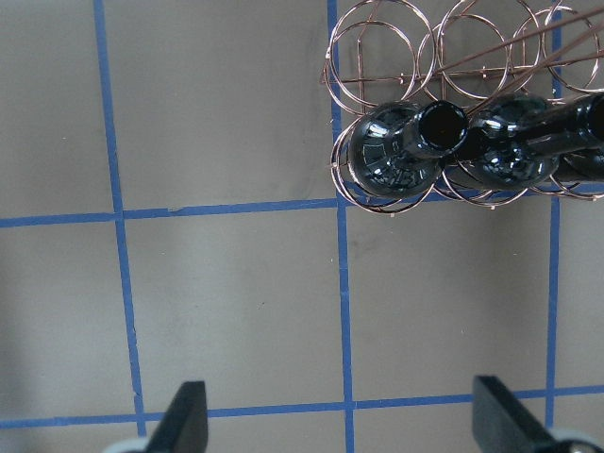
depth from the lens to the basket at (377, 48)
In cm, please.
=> Looks like 46.0 centimeters.
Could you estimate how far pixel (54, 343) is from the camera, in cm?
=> Its depth is about 49.9 centimeters.
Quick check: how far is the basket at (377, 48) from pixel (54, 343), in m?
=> It comes to 0.489 meters.
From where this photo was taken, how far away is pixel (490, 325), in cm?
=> It's 50.1 centimeters away.
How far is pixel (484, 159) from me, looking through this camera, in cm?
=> About 31.4 centimeters.
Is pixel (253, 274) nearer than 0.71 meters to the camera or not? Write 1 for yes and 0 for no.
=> 1
